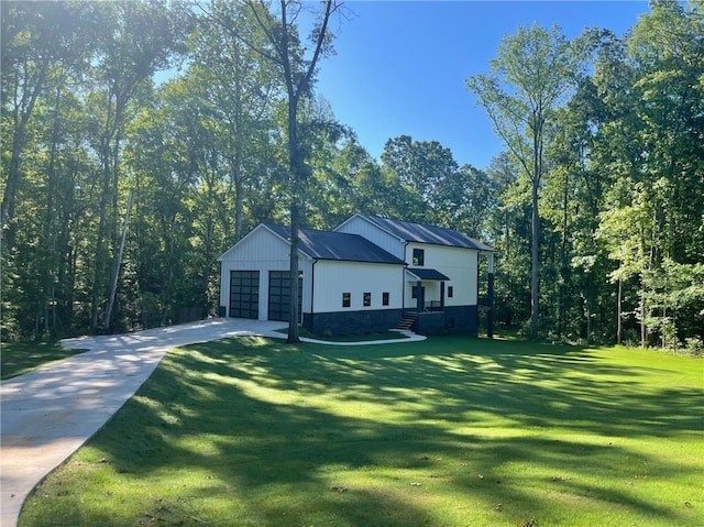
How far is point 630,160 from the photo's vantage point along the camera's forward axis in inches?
1055

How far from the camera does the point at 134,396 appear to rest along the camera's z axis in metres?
9.15

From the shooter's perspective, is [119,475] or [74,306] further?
[74,306]

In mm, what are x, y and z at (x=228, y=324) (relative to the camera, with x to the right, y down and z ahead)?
(-6216, 3039, 24578)

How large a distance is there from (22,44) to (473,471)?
2075cm

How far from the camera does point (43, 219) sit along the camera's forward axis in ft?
79.5

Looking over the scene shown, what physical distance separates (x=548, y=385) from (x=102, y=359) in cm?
1227

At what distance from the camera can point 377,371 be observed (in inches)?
570

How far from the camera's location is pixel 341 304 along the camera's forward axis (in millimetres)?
25312

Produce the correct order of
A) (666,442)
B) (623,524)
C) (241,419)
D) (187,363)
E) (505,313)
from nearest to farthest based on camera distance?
(623,524), (666,442), (241,419), (187,363), (505,313)

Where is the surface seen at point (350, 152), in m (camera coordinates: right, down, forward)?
(-0.15, -10.39, 45.78)

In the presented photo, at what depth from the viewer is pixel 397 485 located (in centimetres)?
488

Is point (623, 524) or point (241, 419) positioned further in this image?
point (241, 419)

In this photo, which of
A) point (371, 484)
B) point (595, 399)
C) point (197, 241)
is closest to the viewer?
point (371, 484)

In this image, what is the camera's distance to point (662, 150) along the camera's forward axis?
2386cm

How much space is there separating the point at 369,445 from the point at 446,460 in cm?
136

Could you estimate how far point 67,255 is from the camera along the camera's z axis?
27.5m

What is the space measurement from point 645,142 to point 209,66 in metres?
25.0

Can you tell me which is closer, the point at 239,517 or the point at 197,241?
the point at 239,517

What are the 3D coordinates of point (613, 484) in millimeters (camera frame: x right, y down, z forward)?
(2601, 2201, 4871)

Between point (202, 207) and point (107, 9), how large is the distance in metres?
14.3

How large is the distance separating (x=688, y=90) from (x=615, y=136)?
423cm

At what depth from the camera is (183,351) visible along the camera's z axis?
1543 cm
